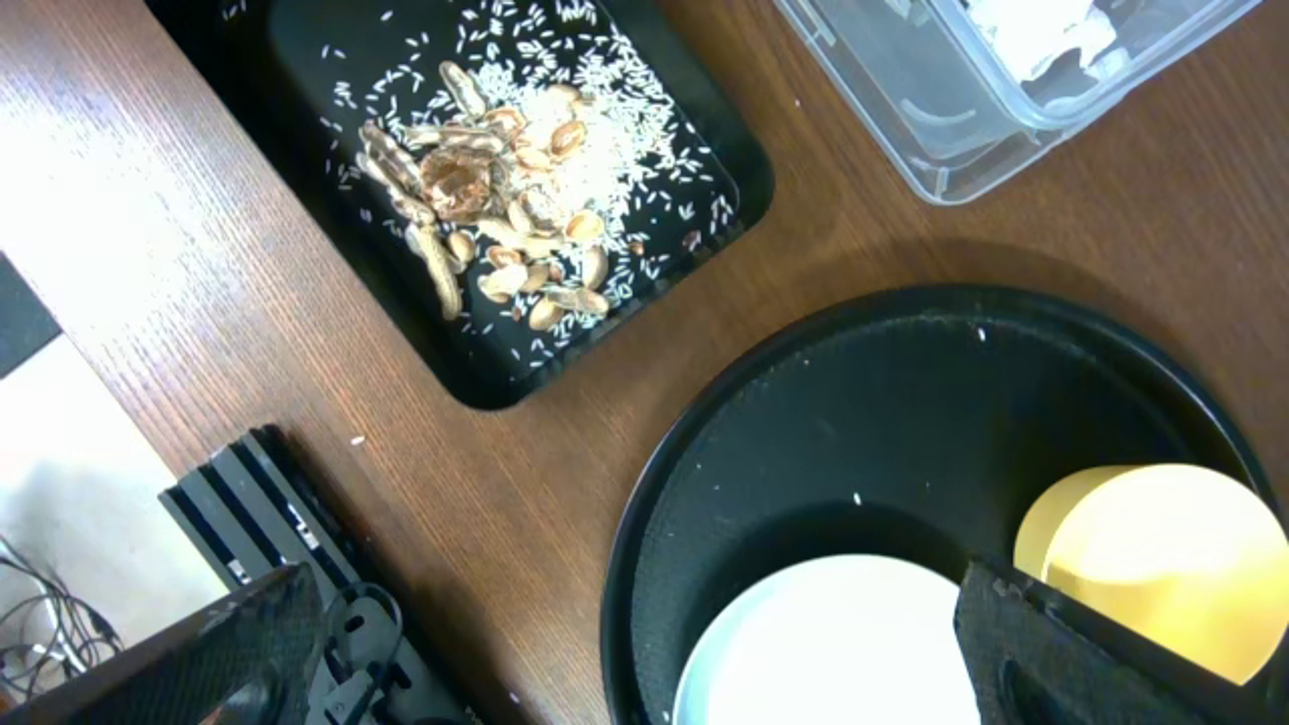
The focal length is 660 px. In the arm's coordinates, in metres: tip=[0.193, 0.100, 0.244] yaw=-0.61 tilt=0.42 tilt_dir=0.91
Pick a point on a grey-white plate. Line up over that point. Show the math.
Grey-white plate: at (846, 645)
Going straight down, the gripper lands at: (634, 411)
Offset right in the image ≈ 0.117 m
Offset up in the image ≈ -0.128 m
Image right, in the arm's axes = (cos(yaw), sin(yaw)) = (cos(-0.61), sin(-0.61)) = (0.820, -0.573)
Image up, in the arm's axes = (-sin(yaw), cos(yaw)) = (0.573, 0.820)
Move = offset right × image right + offset up × image up = 0.117 × (0.820, -0.573) + (-0.128) × (0.573, 0.820) = (0.023, -0.172) m
New position = tip + move = (0.193, 0.100) + (0.023, -0.172) = (0.216, -0.072) m
Distance to move = √(0.023² + (-0.172)²) = 0.174 m
Already lined up (within 0.02 m)? 0.174 ≥ 0.02, so no
